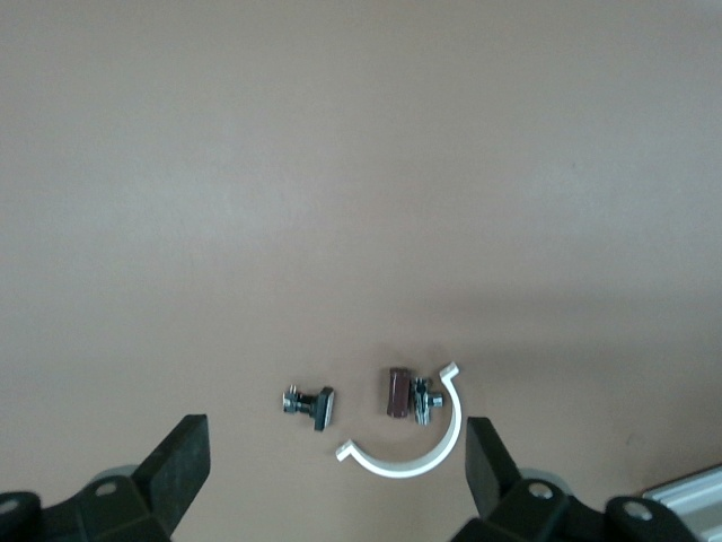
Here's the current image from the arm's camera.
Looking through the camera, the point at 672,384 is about 59.7 cm away.
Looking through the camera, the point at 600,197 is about 57.4 cm away.
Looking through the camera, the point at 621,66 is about 56.1 cm away.
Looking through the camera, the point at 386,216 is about 57.0 cm away.
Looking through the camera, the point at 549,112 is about 56.4 cm away.
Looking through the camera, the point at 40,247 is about 56.3 cm away.
